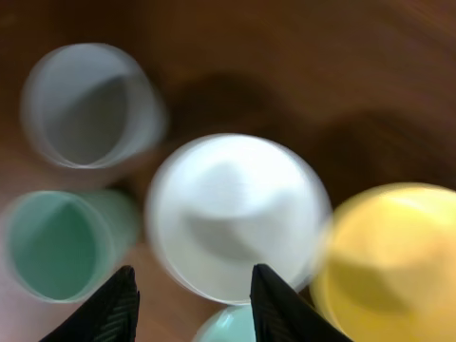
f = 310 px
**Question:** Would a gripper starting at the right edge of the image have less or more risk of hitting the teal cup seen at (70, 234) than one at the left edge? Answer in JSON.
**Answer:** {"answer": "less"}

**Question:** If the gripper moved left, as seen from its wrist camera, would that carry it toward the teal cup? Answer in JSON.
**Answer:** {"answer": "yes"}

